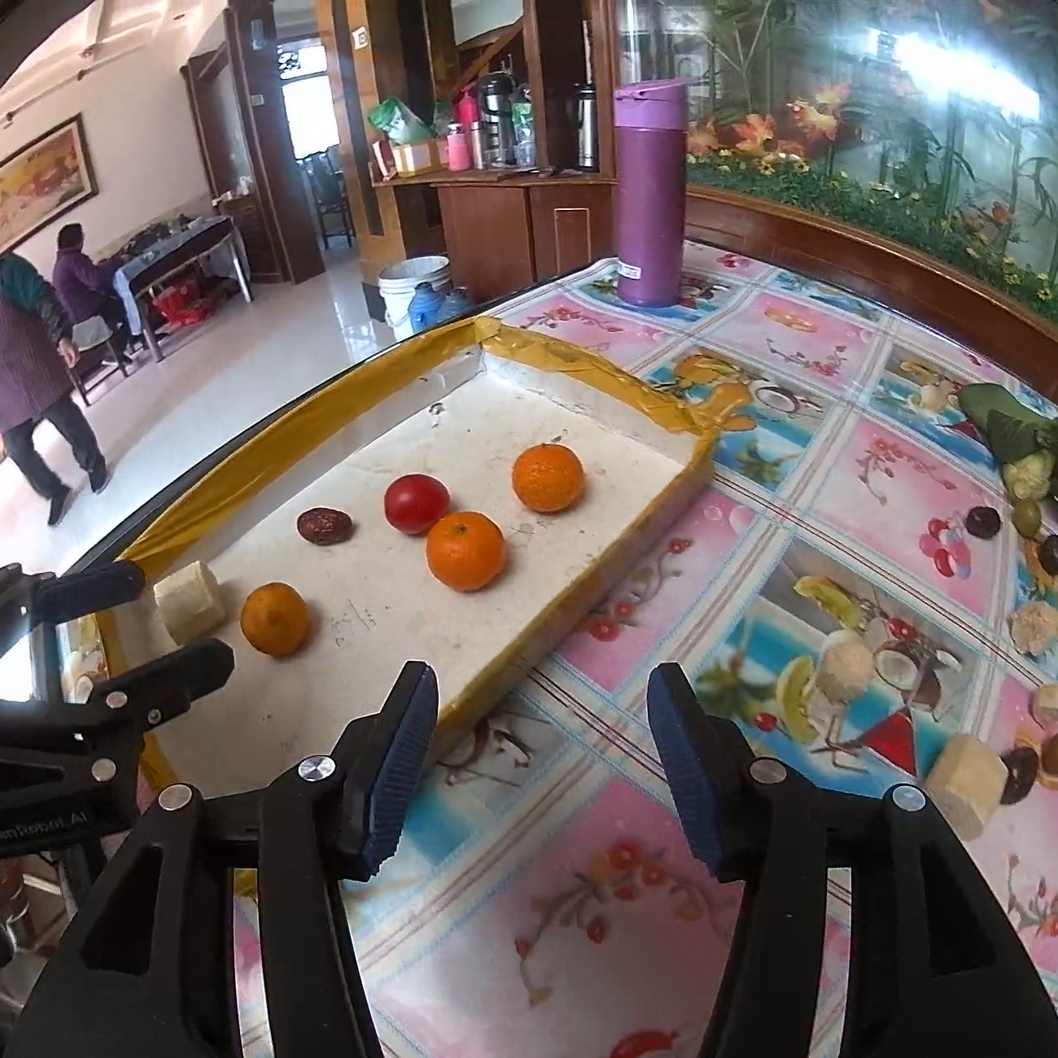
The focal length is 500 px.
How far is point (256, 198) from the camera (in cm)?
253.2
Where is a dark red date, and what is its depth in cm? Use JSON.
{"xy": [324, 525], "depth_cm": 24.2}
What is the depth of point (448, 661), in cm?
20.2
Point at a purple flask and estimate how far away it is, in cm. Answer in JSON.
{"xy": [650, 190], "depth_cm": 34.2}
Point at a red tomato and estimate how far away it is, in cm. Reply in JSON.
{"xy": [417, 503], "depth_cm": 23.5}
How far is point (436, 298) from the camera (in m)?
1.568
